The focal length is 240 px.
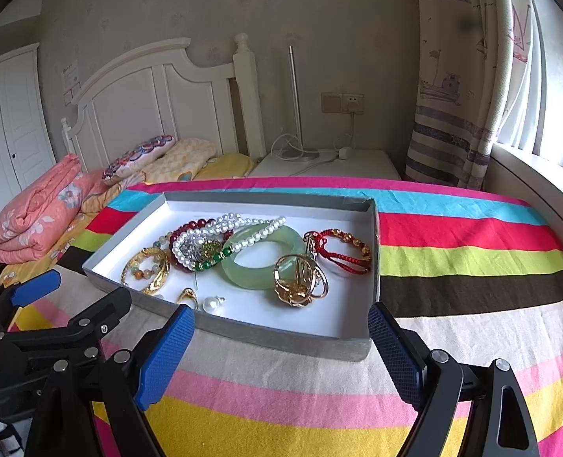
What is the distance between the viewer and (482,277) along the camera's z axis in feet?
0.567

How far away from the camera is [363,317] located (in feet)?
0.529

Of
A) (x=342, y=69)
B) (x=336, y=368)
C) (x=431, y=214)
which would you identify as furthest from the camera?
(x=342, y=69)

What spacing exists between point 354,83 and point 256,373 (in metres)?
1.021

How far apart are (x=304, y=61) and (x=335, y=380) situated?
3.414 ft

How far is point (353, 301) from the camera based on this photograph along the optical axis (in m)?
0.176

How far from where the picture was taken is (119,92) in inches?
37.66

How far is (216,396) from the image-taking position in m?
0.124

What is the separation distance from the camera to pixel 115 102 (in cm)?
99.2

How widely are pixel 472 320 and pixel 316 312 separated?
133 millimetres

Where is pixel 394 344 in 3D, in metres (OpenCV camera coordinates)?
(0.043, 0.043, 0.077)

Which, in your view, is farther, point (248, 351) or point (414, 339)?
point (248, 351)

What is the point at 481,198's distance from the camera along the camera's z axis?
0.297 metres

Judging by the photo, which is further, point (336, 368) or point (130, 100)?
point (130, 100)

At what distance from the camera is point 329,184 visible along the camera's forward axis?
358 millimetres

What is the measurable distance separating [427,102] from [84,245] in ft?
2.959

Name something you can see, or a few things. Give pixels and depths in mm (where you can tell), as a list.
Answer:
- pearl strand [218, 229]
- gold bangle [149, 274]
- loose pearl [212, 304]: 187 mm
- red cord bracelet [340, 251]
- pale green jade bangle [241, 272]

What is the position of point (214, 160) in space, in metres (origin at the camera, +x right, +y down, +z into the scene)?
(-0.288, -0.297, 0.994)
